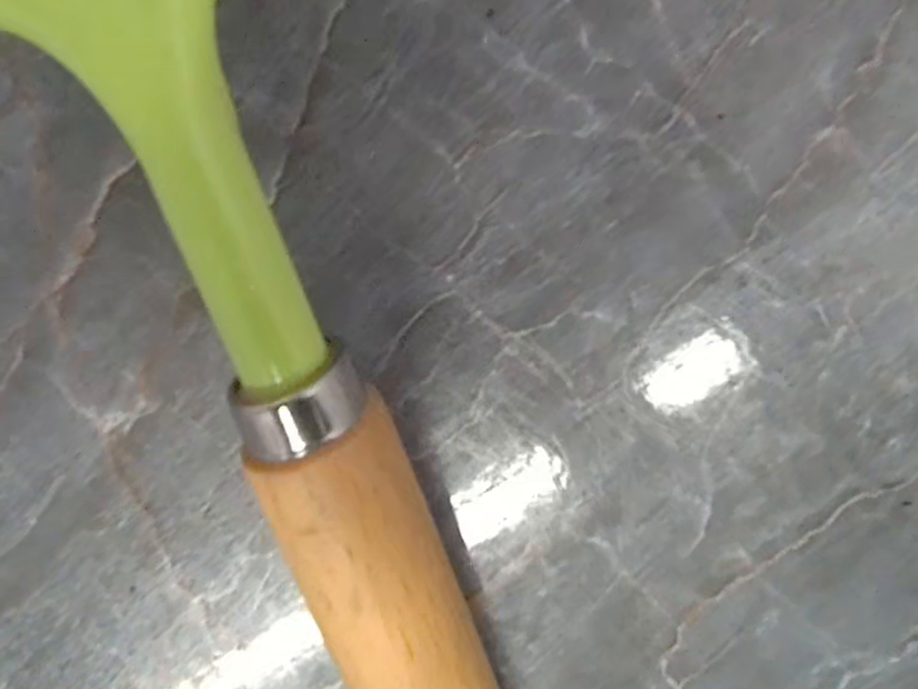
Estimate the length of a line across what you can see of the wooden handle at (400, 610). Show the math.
Physical size: about 2.3 cm
Edges: (326, 646), (459, 583)
Size in the image = sqrt((459 - 326)^2 + (646 - 583)^2) = 147 px
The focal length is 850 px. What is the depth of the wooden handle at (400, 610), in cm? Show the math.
Distance from the camera = focal length * physical size / size in the image = 850 * 2.3 / 147 = 13.3 cm
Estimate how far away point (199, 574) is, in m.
0.156
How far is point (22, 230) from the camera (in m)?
0.141
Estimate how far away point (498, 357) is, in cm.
14.9
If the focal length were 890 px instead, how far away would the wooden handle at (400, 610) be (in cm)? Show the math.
Distance from the camera = focal length * physical size / size in the image = 890 * 2.3 / 147 = 13.9 cm
